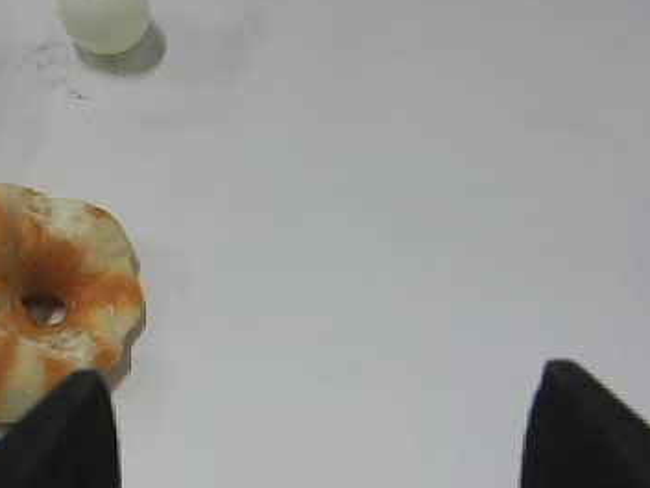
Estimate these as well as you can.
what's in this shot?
A browned, bread-like ring and a pale round object sit at the left of a mostly empty whitish surface, with two dark gripper fingers at the bottom corners.
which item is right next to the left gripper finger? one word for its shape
Ring
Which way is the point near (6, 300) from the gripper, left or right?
left
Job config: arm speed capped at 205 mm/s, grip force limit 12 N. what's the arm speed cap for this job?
The arm speed is capped at 205 mm/s.
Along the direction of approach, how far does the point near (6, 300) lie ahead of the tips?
21.4 centimeters
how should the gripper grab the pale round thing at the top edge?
Center the fingers on both sides and close gently so it doesn't roll away.
